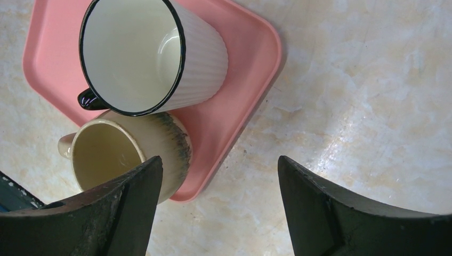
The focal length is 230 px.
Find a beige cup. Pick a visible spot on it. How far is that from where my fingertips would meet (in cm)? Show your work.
Where the fingertips would meet: at (220, 161), depth ≈ 14.9 cm
Beige cup: at (118, 140), depth ≈ 22.6 cm
Forward = object depth − fingertip depth = 22.6 − 14.9 = 7.7 cm
Right of the fingertips ≈ -10.2 cm
Down from the fingertips ≈ -1.0 cm
Straight-line distance = √(forward² + right² + down²) = √(7.7² + (-10.2)² + (-1.0)²) = 12.8 cm
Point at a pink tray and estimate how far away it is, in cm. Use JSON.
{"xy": [214, 119], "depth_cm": 25.1}
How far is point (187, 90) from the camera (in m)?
0.17
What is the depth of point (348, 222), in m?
0.07
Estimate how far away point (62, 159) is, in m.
0.34
